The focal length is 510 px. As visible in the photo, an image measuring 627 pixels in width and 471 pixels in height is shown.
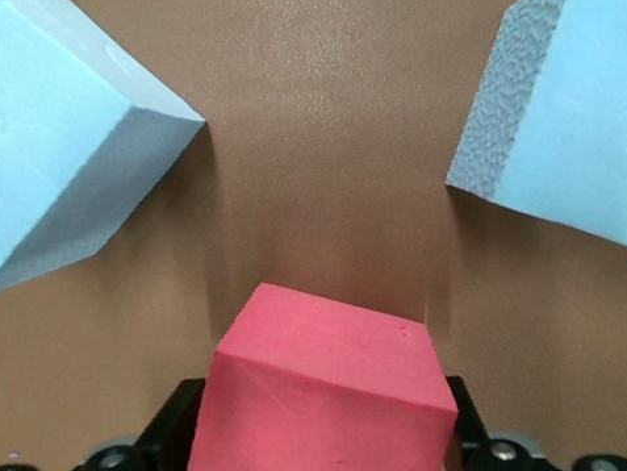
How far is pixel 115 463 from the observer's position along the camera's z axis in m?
0.11

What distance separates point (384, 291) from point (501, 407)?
6.0 cm

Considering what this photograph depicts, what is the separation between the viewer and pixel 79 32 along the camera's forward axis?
0.14 meters

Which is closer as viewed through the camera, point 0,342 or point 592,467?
point 592,467

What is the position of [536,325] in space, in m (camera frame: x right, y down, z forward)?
(0.079, 0.032, 0.174)

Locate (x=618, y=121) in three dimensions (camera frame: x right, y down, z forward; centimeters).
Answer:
(6.8, -2.5, 10.6)

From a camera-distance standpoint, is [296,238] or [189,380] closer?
[189,380]

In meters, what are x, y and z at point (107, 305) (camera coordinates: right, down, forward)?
(-0.072, 0.024, 0.185)

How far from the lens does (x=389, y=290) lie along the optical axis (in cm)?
17.6

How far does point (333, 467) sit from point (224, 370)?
0.03 metres

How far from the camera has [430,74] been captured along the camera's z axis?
16.4 centimetres

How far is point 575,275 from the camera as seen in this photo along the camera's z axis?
0.17 m

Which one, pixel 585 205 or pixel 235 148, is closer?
pixel 585 205

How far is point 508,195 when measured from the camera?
0.11 metres

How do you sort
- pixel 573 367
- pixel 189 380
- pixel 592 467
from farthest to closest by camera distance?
pixel 573 367
pixel 189 380
pixel 592 467

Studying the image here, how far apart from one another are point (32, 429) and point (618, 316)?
0.21 meters

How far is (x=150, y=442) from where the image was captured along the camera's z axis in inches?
4.90

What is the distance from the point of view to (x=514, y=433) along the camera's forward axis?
18.1 centimetres

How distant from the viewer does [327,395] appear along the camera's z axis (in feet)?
0.39

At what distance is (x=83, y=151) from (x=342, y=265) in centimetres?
9.1

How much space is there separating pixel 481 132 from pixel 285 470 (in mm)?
102

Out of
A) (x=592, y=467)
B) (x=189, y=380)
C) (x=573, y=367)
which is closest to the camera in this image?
(x=592, y=467)
